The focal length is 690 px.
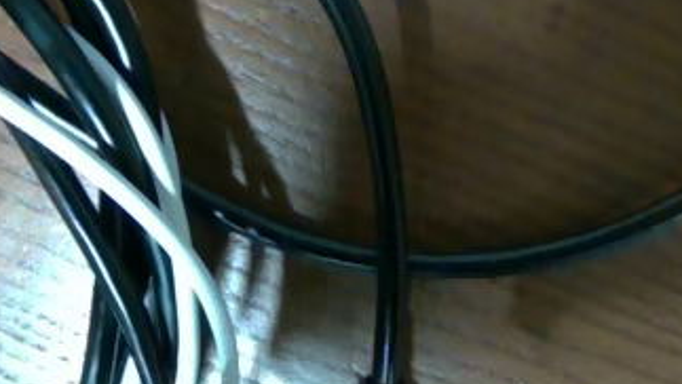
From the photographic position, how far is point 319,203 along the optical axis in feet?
0.360

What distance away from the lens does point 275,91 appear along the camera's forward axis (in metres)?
0.107

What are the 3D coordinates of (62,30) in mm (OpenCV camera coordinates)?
(-37, -21, 93)

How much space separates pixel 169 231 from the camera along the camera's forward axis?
9.2 cm

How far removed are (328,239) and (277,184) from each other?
0.47 inches

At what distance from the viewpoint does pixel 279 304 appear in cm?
11.3

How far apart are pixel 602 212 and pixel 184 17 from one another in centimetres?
7.2

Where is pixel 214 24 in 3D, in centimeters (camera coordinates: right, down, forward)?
(-1.9, -2.5, 10.6)

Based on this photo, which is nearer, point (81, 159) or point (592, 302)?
point (81, 159)

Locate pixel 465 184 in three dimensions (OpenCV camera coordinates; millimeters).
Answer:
(20, -1, 108)

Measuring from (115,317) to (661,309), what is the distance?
0.284 ft

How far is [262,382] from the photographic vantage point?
0.116m

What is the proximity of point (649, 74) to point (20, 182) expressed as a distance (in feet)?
0.328

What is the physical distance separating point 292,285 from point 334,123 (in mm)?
27

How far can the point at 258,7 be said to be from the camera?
0.105 meters

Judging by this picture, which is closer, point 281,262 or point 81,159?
point 81,159

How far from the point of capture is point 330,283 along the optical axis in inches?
4.41

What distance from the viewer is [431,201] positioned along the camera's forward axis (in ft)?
0.357

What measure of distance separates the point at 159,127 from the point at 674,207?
7.9cm

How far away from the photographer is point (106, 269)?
0.097 metres
